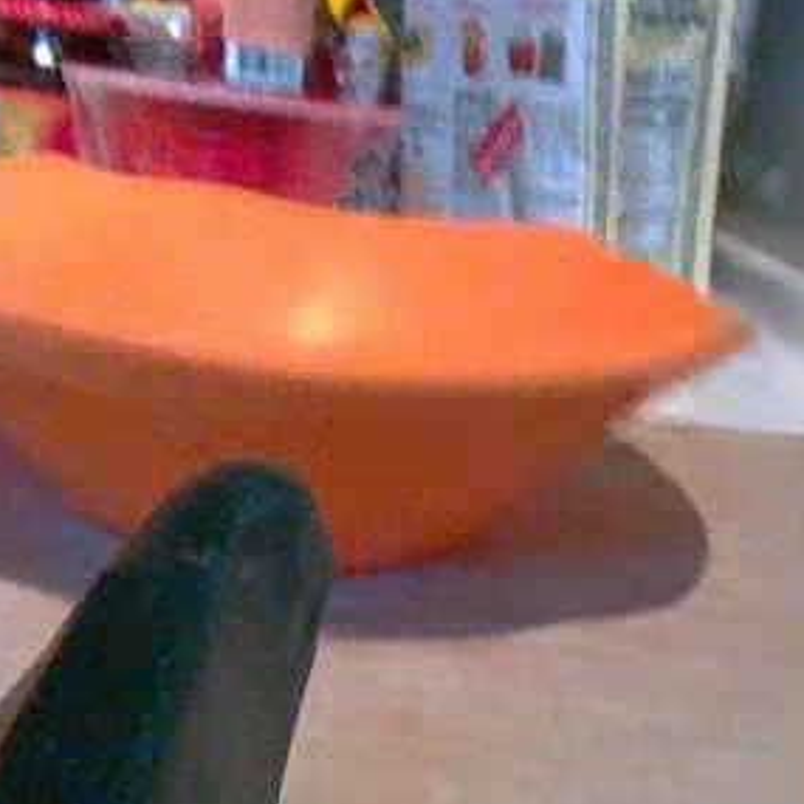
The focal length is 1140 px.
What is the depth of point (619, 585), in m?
0.23
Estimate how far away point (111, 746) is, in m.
0.06
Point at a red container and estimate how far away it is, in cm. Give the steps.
Pixel: (303, 148)
Opposite edges: (73, 116), (398, 161)
Size in pixels = sqrt((398 - 73)^2 + (161 - 116)^2) = 328 px
Physical size: about 11.9 cm
Distance = focal length * physical size / size in pixels = 1140 * 11.9 / 328 = 41.4 cm
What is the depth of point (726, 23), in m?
0.47
